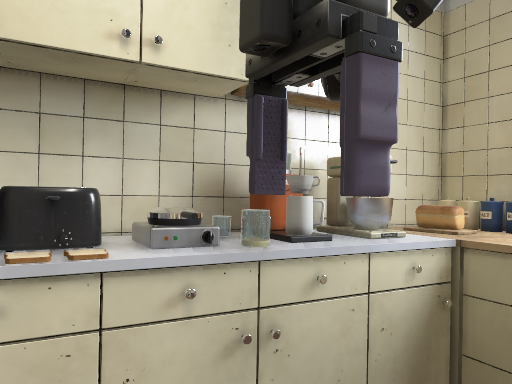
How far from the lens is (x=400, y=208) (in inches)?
96.61

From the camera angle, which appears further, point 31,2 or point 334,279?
point 334,279

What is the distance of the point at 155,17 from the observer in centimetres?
140.8

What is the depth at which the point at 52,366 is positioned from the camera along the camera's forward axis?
1020mm

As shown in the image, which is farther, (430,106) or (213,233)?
(430,106)

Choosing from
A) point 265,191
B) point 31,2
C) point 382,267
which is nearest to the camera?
point 265,191

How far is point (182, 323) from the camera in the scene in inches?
46.61

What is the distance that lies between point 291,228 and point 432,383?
91.1 cm

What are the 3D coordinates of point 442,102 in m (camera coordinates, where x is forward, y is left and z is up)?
(2.642, -1.212, 0.582)

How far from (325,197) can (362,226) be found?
412 mm

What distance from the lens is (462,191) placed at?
2.507 m

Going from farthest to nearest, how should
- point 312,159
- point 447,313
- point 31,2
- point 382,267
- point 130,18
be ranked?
point 312,159, point 447,313, point 382,267, point 130,18, point 31,2

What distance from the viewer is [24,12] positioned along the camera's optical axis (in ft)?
3.991

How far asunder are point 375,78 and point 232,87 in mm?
1526

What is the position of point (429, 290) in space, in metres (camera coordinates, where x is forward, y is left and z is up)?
(1.709, -0.729, -0.414)

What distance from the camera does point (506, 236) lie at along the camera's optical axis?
1.951 metres

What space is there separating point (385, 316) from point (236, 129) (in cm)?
103.6

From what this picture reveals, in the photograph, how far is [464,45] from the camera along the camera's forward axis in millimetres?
2514

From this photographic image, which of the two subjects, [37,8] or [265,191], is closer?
[265,191]

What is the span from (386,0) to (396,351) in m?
1.640

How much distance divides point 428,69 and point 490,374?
1779 millimetres

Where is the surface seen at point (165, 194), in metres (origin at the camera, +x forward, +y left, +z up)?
(1.752, 0.390, -0.011)

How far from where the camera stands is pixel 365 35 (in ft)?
0.679
